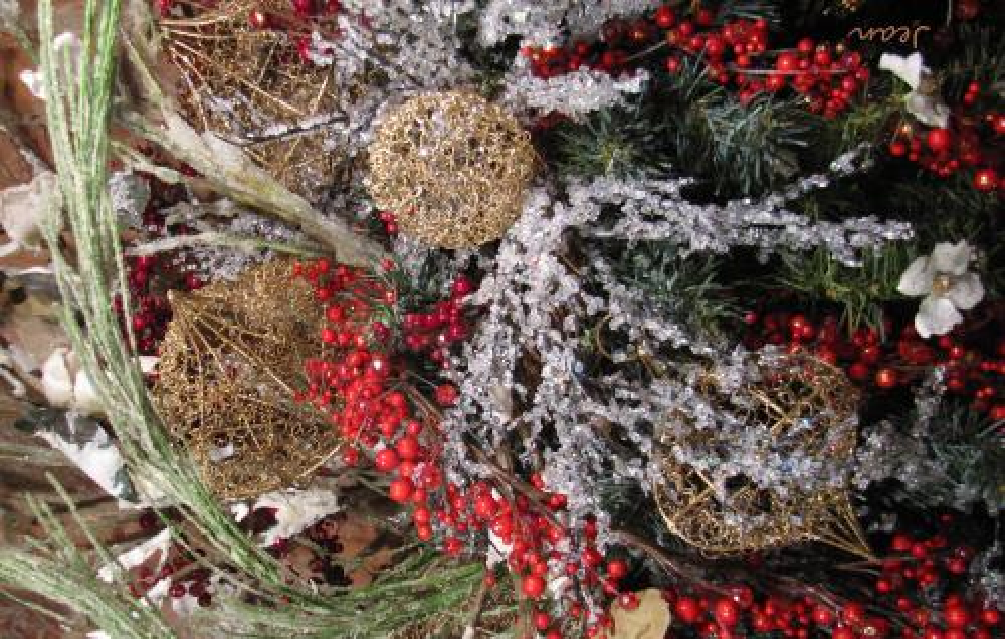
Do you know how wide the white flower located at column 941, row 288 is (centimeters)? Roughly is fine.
4 cm

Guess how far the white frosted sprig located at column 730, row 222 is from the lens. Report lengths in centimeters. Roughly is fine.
68 cm

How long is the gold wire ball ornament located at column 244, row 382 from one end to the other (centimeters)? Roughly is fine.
11 cm

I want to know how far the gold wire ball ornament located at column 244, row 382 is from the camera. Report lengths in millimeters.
735 mm

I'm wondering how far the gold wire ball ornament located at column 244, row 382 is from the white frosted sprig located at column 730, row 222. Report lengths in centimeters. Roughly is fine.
25 cm

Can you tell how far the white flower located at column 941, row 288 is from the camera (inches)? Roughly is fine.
26 in

